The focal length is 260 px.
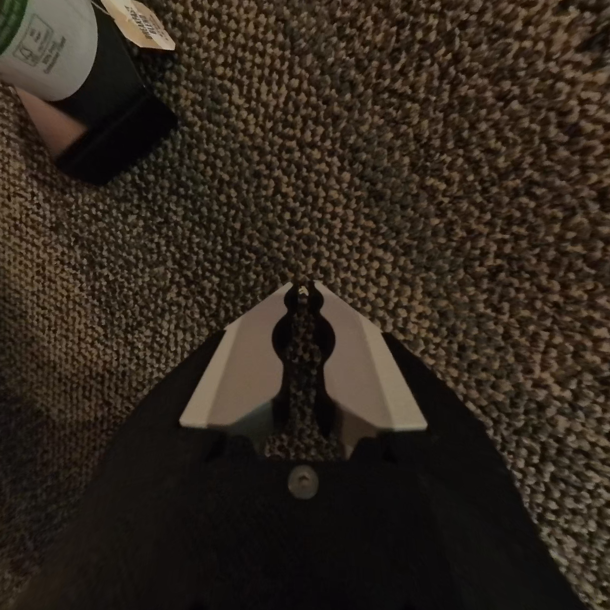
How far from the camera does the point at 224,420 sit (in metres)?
0.07

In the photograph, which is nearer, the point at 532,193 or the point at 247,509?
the point at 247,509

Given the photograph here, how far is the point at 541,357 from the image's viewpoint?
132mm

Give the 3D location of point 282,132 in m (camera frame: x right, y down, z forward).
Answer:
(-0.013, -0.102, 0.152)

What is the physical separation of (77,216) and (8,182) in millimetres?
73

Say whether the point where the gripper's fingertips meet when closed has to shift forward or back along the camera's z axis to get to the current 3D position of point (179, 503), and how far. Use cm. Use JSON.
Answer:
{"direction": "back", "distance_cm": 10.6}

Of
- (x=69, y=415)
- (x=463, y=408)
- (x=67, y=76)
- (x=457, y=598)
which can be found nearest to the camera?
(x=457, y=598)

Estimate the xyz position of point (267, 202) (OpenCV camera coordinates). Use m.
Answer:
(-0.023, -0.063, 0.158)

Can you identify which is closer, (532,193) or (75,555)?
(75,555)

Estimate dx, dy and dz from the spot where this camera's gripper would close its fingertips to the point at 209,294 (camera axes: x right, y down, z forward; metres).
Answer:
(-0.064, 0.007, 0.020)

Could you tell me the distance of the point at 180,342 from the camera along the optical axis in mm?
181

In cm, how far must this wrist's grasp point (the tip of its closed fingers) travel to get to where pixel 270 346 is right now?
7.2

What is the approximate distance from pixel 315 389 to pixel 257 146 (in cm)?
15.4

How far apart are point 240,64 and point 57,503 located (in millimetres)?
372

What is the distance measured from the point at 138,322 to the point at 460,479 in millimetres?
205

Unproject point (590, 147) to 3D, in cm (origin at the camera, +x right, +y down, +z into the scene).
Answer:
(13.3, -7.4, 11.9)

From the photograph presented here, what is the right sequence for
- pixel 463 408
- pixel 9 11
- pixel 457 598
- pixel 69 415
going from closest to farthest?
pixel 457 598
pixel 463 408
pixel 9 11
pixel 69 415

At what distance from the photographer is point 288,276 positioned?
0.524 feet

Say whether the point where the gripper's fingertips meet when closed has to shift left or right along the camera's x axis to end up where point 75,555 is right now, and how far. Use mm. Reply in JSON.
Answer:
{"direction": "left", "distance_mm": 39}

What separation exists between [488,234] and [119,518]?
173 millimetres

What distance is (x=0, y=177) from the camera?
0.20 m

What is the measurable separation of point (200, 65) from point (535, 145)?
0.633 feet

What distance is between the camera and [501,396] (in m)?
0.14

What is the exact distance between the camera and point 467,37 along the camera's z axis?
12.6cm

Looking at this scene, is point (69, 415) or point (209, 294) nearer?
point (209, 294)

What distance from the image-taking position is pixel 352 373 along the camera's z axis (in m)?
0.08

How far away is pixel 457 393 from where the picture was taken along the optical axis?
0.14 metres
